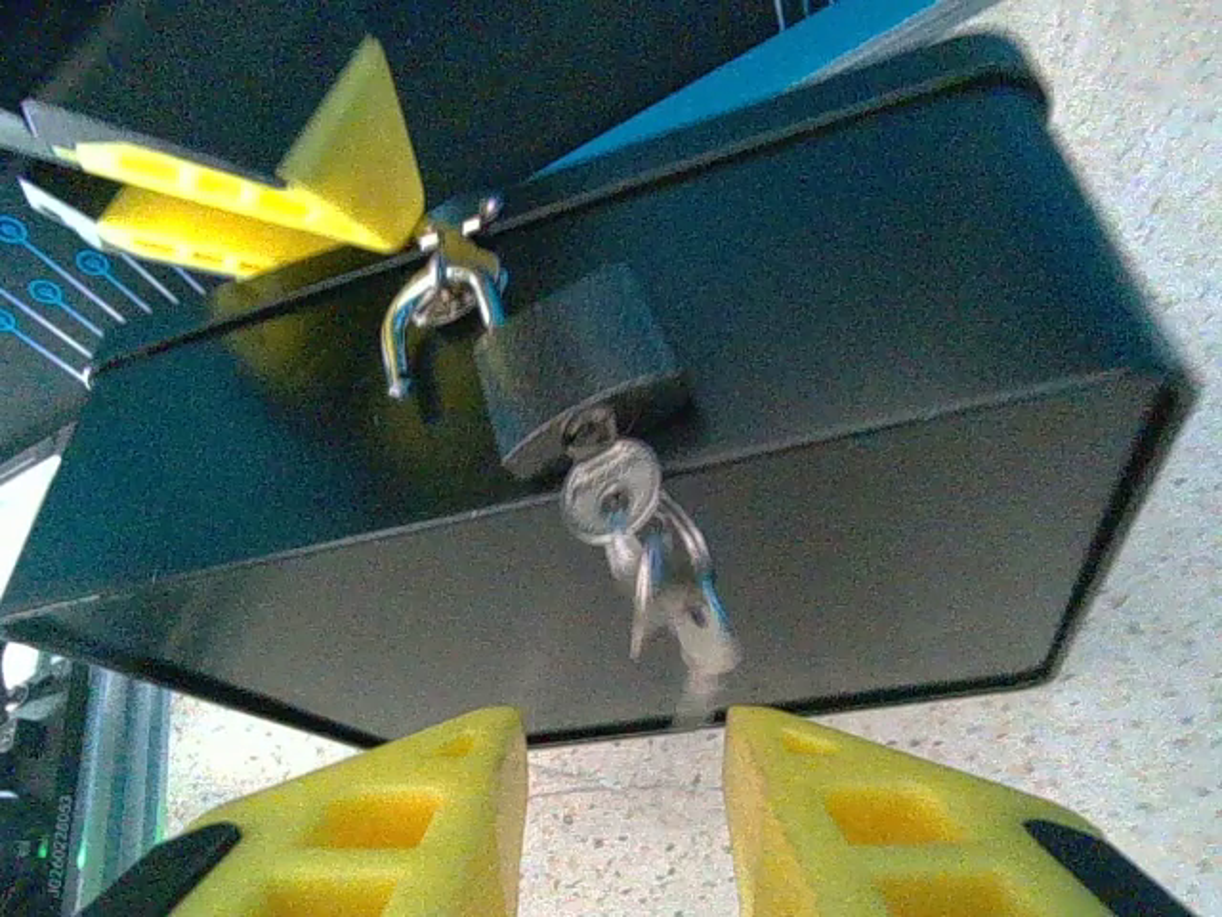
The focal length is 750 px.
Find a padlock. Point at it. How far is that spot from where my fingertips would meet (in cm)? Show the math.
Where the fingertips would meet: pixel (624, 744), depth ≈ 9.3 cm
Padlock: pixel (575, 373), depth ≈ 11.9 cm
Ahead = object depth - fingertip depth = 11.9 - 9.3 = 2.6 cm
Right of the fingertips ≈ -0.7 cm
Down from the fingertips ≈ -4.9 cm
Distance = sqrt(ahead^2 + right^2 + down^2) = sqrt(2.6^2 + (-0.7)^2 + (-4.9)^2) = 5.6 cm
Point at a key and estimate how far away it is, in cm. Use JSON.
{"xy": [608, 493], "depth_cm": 11.5}
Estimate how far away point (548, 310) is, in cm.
12.8
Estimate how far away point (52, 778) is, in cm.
35.6
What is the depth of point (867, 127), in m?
0.140
